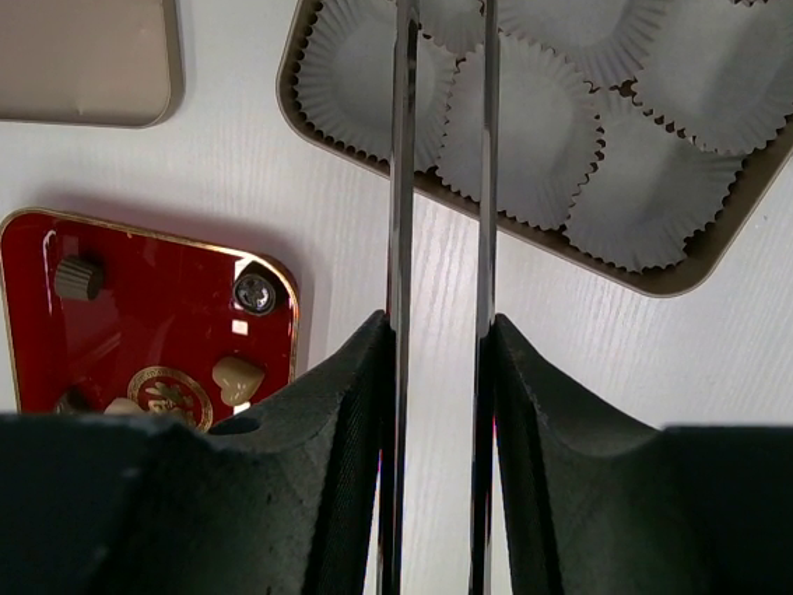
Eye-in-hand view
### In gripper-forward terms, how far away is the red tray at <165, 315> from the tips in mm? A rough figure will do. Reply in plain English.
Around 90 millimeters to go.

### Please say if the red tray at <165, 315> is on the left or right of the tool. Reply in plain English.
Left, I think.

